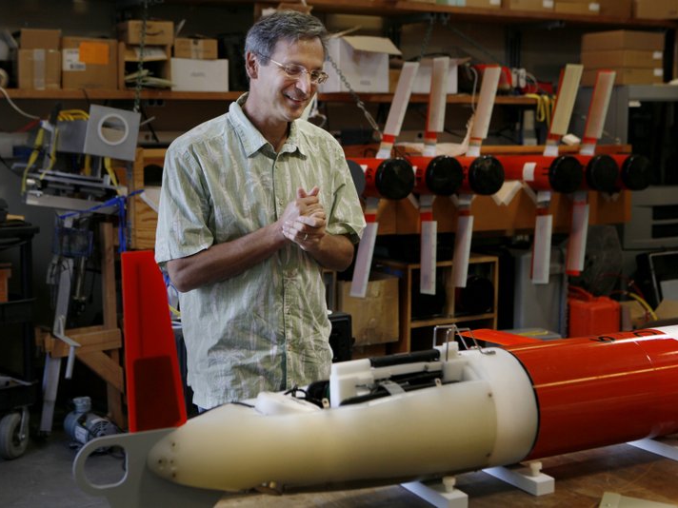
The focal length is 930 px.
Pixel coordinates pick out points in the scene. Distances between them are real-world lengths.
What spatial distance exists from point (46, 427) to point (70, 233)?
0.79 meters

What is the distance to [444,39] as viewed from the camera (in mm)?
4990

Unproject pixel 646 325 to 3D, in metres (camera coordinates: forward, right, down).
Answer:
(2.45, 0.81, 0.19)

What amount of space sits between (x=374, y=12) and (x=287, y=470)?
351 cm

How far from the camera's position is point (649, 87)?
481 centimetres

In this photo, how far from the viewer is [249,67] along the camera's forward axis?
182 centimetres

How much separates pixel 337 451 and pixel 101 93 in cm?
271

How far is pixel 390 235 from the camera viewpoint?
4.25 metres

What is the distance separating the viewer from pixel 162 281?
140cm

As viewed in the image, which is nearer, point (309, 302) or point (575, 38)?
point (309, 302)

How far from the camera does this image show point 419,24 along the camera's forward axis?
16.0 feet

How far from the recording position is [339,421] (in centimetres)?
142

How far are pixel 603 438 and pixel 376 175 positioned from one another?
189cm

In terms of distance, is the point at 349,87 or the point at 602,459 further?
the point at 349,87

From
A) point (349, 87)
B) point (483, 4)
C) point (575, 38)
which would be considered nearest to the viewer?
point (349, 87)

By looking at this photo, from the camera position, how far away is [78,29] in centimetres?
412

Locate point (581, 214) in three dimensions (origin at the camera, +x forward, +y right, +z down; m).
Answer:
(3.93, 1.02, -0.17)

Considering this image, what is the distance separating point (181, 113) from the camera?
14.2ft

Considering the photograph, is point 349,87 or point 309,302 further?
point 349,87

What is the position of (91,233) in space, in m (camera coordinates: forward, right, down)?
(3.59, -0.95, -0.08)

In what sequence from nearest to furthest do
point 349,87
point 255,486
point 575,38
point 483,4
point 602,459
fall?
point 255,486, point 602,459, point 349,87, point 483,4, point 575,38

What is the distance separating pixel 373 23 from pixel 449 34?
0.49m

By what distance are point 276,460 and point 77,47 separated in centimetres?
276
